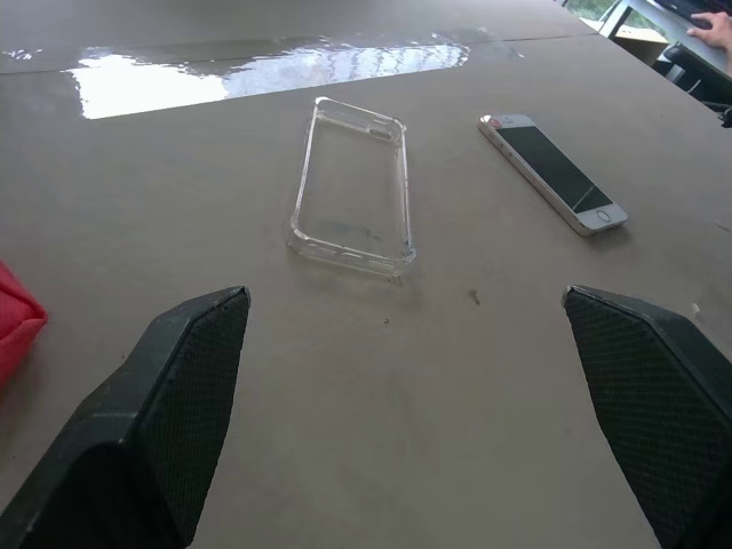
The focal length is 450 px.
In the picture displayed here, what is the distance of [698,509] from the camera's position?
61 mm

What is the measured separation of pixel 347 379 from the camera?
0.556ft

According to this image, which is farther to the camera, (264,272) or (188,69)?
(188,69)

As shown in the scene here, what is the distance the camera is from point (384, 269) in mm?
212

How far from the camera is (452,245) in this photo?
238 millimetres

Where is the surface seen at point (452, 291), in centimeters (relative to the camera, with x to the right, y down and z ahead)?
(4.1, 0.7, 21.6)

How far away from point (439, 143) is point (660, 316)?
0.809 feet

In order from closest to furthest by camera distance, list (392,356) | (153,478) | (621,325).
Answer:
(153,478)
(621,325)
(392,356)

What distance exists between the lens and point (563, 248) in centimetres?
27.5

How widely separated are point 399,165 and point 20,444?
21.7 cm

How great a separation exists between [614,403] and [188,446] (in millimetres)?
74

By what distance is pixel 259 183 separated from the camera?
0.725 feet

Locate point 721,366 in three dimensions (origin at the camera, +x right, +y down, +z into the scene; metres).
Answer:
(0.051, 0.013, 0.064)

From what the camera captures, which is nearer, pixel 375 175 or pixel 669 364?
pixel 669 364

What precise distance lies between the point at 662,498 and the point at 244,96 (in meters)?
0.264

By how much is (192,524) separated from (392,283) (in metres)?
0.148

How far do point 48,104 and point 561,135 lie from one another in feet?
1.128

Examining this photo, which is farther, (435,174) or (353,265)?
(435,174)

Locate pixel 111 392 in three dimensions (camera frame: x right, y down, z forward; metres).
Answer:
(-0.034, 0.016, 0.060)

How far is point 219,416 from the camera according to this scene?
82mm

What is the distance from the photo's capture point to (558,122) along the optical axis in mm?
376

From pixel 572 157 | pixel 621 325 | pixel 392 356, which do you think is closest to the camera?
pixel 621 325

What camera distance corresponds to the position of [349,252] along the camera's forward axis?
21.2 centimetres
